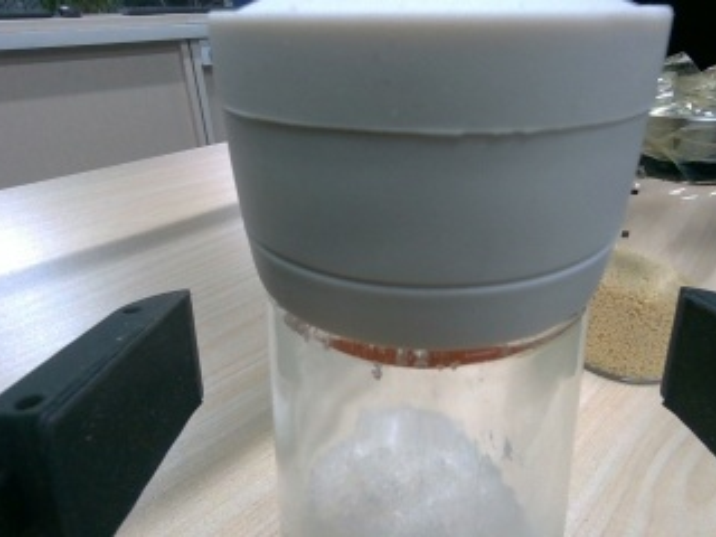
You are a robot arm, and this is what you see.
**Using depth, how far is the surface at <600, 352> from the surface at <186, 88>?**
168.3 centimeters or so.

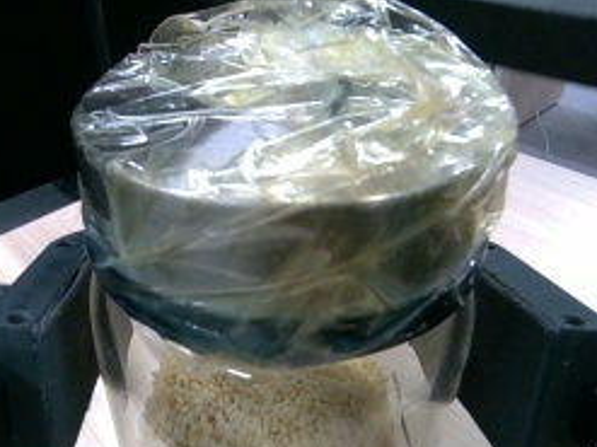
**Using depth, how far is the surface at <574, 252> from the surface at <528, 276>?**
36.5 centimeters or so.

